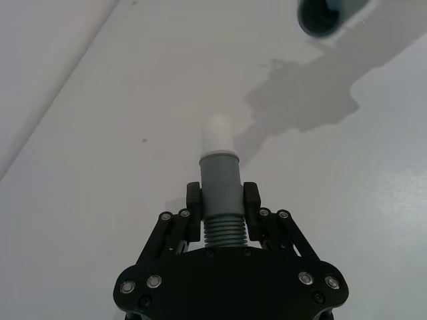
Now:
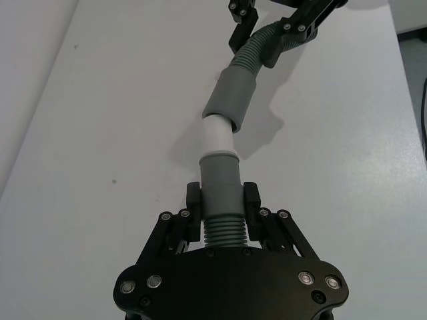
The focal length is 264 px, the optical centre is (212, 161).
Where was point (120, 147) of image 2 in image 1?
[159, 110]
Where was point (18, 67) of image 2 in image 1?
[77, 14]
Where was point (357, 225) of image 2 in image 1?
[401, 240]
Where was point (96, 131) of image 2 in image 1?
[138, 90]
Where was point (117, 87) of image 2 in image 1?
[168, 51]
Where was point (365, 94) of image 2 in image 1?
out of view
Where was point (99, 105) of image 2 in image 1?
[147, 65]
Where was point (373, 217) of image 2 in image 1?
[422, 235]
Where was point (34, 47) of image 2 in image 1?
[95, 0]
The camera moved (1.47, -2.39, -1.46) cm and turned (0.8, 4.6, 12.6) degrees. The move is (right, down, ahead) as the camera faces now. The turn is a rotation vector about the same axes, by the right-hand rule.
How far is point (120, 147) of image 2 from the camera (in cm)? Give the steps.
In image 1: (159, 110)
Lens distortion: small
With the camera's turn undone = (159, 110) rotated by (-0.8, -4.6, -12.6) degrees = (127, 128)
Shift in y = 128 - 147 = -19 px
Pixels from centre = 128 - 161 = -33 px
Depth = (focal length * move down - pixels from centre * move ahead) / shift = (264 * (-2.39) - (-33) * (-1.46)) / (-19) = (-630.96 - 48.18) / (-19) = -679.14 / (-19) = 35.7 cm
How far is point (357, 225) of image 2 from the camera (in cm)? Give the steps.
In image 1: (401, 240)
Lens distortion: small
With the camera's turn undone = (401, 240) rotated by (-0.8, -4.6, -12.6) degrees = (383, 201)
Shift in x = 383 - 357 = 26 px
Pixels from centre = 383 - 212 = 171 px
Depth = (focal length * move right - pixels from centre * move ahead) / shift = (264 * 1.47 - 171 * (-1.46)) / 26 = (388.08 - (-249.66)) / 26 = 637.74 / 26 = 24.5 cm
